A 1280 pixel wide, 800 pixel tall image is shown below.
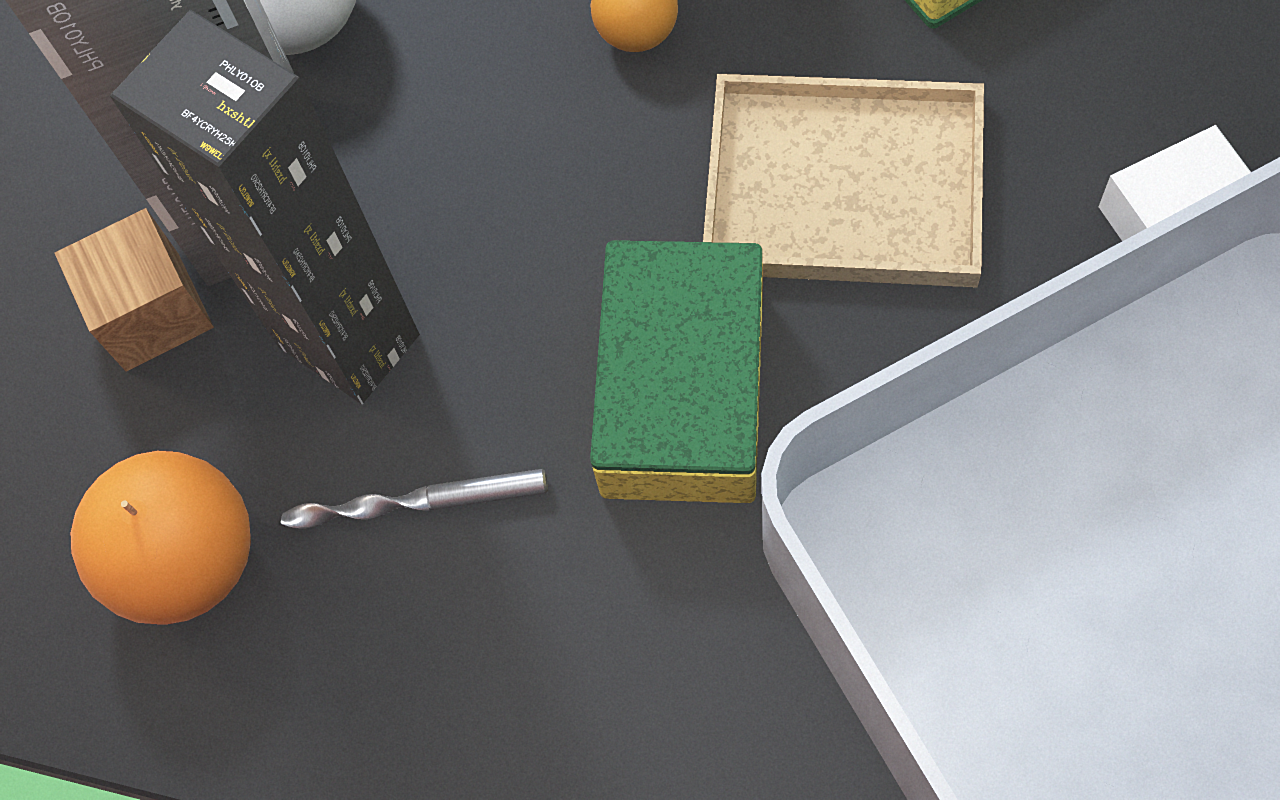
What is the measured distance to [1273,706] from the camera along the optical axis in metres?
0.61

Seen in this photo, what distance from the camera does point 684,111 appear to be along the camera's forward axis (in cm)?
73.1

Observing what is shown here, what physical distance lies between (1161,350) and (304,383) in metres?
0.35

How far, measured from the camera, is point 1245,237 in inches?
26.79

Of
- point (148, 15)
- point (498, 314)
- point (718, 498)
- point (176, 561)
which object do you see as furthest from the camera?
point (498, 314)

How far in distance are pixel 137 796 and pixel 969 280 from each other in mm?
391

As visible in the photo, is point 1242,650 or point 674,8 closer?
point 1242,650

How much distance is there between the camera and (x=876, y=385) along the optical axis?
608 millimetres

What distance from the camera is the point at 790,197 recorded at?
2.322ft

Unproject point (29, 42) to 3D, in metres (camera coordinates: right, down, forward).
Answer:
(-0.283, -0.166, 0.770)

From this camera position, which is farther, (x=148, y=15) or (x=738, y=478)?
(x=738, y=478)

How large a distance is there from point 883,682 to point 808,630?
71mm

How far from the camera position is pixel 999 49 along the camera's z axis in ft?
2.40

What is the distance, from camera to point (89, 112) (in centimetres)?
58.6

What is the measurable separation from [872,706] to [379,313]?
0.800 feet

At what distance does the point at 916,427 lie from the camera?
665mm

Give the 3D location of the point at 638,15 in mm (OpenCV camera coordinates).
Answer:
(-1, -165, 713)

